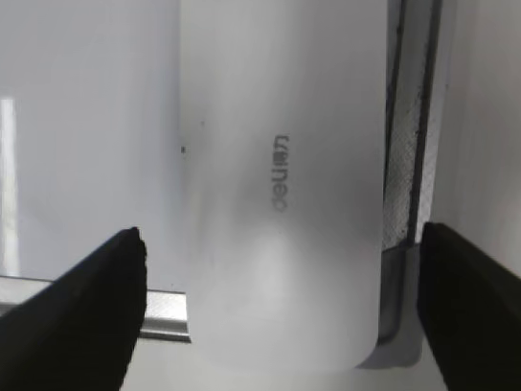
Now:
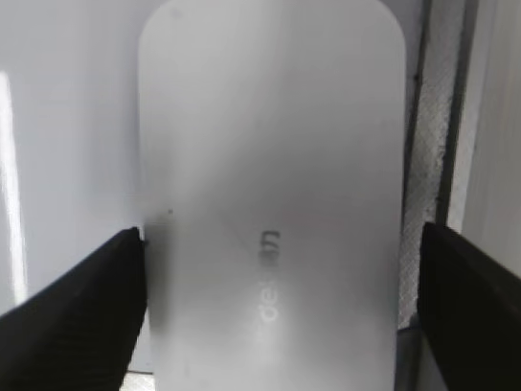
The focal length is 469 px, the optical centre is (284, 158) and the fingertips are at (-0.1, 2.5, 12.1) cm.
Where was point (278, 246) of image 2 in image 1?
[287, 148]
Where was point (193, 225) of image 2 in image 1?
[220, 134]
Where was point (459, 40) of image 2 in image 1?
out of view
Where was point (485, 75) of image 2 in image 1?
[454, 28]
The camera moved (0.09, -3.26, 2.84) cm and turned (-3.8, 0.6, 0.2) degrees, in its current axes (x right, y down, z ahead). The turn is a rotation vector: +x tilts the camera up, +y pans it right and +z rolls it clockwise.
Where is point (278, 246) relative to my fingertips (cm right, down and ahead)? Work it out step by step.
In image 1: (287, 148)
Lens distortion: small
Corrected for the turn = (287, 148) rotated by (3.8, -0.6, -0.2) degrees = (282, 117)
Shift in y = 117 - 246 = -129 px
Pixels from centre = 117 - 158 = -41 px
Depth = (focal length * move down - pixels from centre * move ahead) / shift = (469 * (-3.26) - (-41) * 2.84) / (-129) = (-1528.94 - (-116.44)) / (-129) = -1412.5 / (-129) = 10.9 cm
Right of the camera = (x - centre x) * depth / focal length = (278 - 284) * 10.9 / 469 = -0.1 cm
Down from the camera = (y - centre y) * depth / focal length = (246 - 158) * 10.9 / 469 = 2.0 cm
From the fingertips = (right, down, depth) - fingertips = (-0.1, 2.0, 10.9) - (-0.1, 2.5, 12.1) = (0.0, -0.5, -1.2) cm
Is that point where the fingertips would close? yes
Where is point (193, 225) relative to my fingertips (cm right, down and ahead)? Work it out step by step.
In image 1: (220, 134)
Lens distortion: small
Corrected for the turn = (220, 134) rotated by (3.8, -0.6, -0.2) degrees = (214, 103)
Shift in y = 103 - 225 = -122 px
Pixels from centre = 103 - 158 = -55 px
Depth = (focal length * move down - pixels from centre * move ahead) / shift = (469 * (-3.26) - (-55) * 2.84) / (-122) = (-1528.94 - (-156.2)) / (-122) = -1372.74 / (-122) = 11.3 cm
Right of the camera = (x - centre x) * depth / focal length = (193 - 284) * 11.3 / 469 = -2.2 cm
Down from the camera = (y - centre y) * depth / focal length = (225 - 158) * 11.3 / 469 = 1.6 cm
From the fingertips = (right, down, depth) - fingertips = (-2.2, 1.6, 11.3) - (-0.1, 2.5, 12.1) = (-2.1, -0.9, -0.8) cm
Is that point where the fingertips would close? maybe
